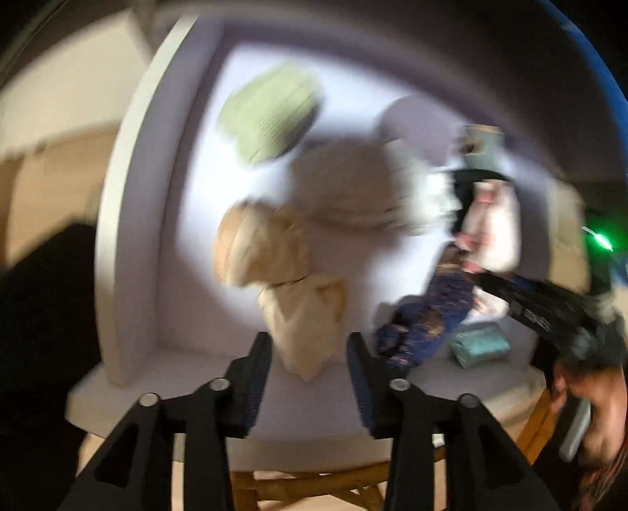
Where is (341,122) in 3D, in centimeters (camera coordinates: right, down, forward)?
(2.7, -12.3, 16.8)

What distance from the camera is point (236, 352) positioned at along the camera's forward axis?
0.206 m

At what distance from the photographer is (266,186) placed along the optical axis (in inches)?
6.61

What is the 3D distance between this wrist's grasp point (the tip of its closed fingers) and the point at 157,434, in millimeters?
94

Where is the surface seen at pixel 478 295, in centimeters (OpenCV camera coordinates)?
(16.1, 2.1, 18.7)

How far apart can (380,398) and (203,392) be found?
0.192ft

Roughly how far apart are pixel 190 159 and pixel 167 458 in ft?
0.627

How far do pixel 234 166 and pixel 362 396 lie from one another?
168 mm

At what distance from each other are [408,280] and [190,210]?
0.197 m

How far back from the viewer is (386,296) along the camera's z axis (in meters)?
0.214

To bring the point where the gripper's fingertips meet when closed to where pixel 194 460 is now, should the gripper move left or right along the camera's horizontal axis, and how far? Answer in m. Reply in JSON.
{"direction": "left", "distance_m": 0.027}

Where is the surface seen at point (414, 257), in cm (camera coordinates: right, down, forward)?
(9.9, -1.5, 21.0)

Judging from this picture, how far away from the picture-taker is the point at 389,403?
6.8cm

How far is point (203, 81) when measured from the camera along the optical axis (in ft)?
0.467

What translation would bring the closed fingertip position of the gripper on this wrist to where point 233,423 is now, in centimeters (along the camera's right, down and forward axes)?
(-2.2, 0.9, -7.1)

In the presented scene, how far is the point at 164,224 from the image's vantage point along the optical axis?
0.169 meters

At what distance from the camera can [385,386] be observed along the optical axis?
76 millimetres

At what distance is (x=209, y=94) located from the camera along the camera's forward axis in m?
0.147

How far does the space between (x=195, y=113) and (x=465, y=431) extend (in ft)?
0.808

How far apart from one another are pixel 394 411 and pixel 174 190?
19.9 cm

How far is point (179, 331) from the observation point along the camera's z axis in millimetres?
192
